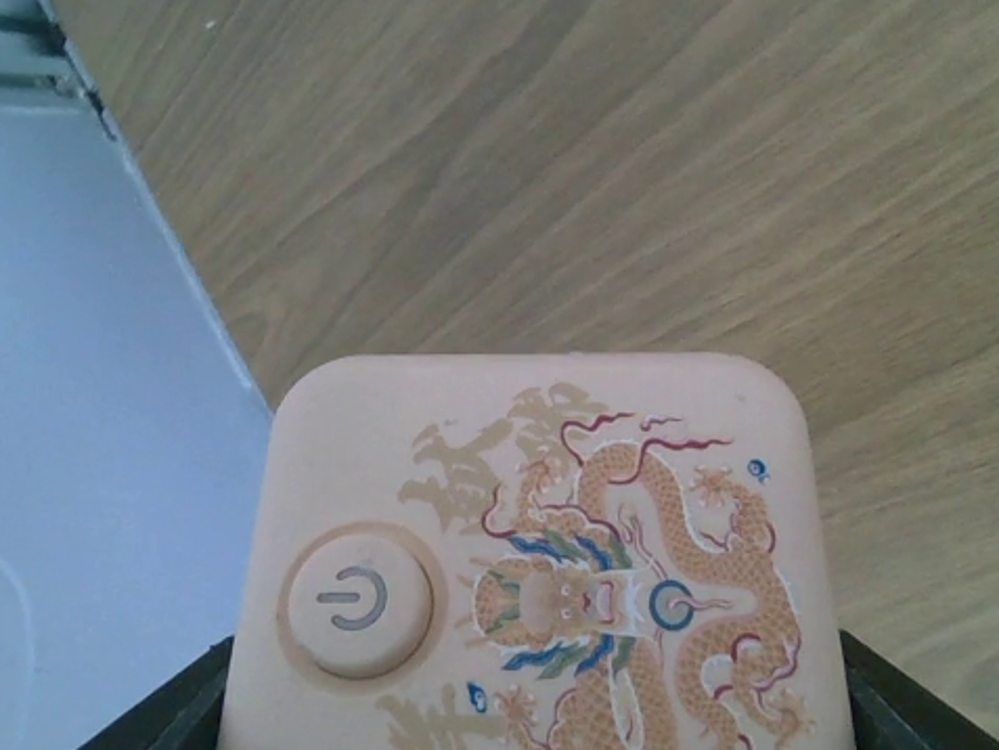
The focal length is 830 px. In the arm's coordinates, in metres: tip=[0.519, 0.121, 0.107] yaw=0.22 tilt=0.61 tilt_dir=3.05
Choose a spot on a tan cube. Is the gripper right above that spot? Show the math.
Tan cube: pixel (537, 608)
Going straight down, the gripper lands at: (785, 451)
Gap right in the picture ≈ 0.010 m, after correcting for the viewing angle (in raw pixels, the point is left of the landing spot)
Gap up in the picture ≈ 0.020 m, after correcting for the viewing angle (in raw pixels, the point is below the landing spot)
Picture right, in the arm's axes = (cos(yaw), sin(yaw)) = (cos(0.22), sin(0.22)) = (0.976, 0.218)
Picture up, in the arm's axes = (-sin(yaw), cos(yaw)) = (-0.218, 0.976)
Move = gap right · picture right + gap up · picture up = 0.010 · (0.976, 0.218) + 0.020 · (-0.218, 0.976) = (0.005, 0.022) m
Goal = tip + move = (0.519, 0.121) + (0.005, 0.022) = (0.524, 0.143) m
Distance to move = √(0.005² + 0.022²) = 0.023 m
Lined up (within 0.02 m)? 0.023 ≥ 0.02, so no
